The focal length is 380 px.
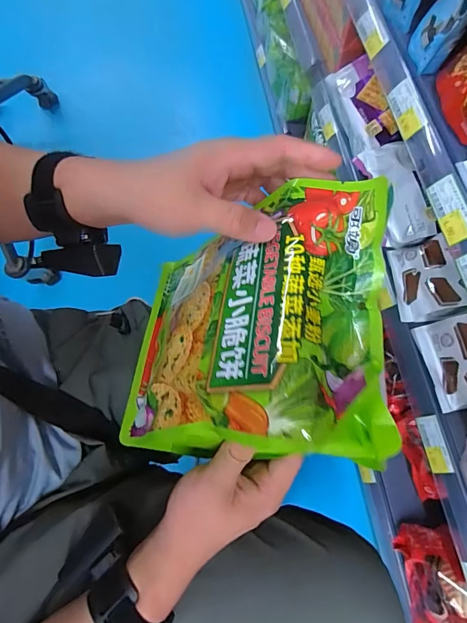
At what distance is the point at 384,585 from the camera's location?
409 mm

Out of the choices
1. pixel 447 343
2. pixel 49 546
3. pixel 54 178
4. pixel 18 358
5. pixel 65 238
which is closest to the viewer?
pixel 54 178

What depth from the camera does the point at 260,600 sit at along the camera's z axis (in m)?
0.393

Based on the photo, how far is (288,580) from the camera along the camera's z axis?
39.9 centimetres

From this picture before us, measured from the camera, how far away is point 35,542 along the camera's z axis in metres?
0.380

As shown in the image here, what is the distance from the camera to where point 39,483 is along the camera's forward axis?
39.9cm

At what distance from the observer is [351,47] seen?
0.729 meters

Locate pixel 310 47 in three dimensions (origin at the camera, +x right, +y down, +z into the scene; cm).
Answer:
(20.4, -70.5, 92.5)

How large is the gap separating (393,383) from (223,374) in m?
0.645

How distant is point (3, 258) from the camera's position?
40.16 inches

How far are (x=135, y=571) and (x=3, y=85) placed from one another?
1.380 metres

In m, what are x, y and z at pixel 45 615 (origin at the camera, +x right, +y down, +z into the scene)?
(-0.161, 0.257, 0.366)

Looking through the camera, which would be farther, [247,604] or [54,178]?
[247,604]

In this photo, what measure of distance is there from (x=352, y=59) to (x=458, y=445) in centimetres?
76.3

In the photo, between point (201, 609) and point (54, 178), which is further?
point (201, 609)

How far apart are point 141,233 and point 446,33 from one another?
33.04 inches

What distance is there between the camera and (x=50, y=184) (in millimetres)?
305

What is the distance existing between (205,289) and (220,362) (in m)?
0.083

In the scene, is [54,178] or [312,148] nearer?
[312,148]

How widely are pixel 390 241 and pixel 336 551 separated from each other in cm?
48.6

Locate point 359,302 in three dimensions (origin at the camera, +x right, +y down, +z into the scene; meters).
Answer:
(0.091, -0.009, 0.268)

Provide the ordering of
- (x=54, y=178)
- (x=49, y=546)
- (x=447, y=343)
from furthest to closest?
(x=447, y=343) → (x=49, y=546) → (x=54, y=178)

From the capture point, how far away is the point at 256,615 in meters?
0.389
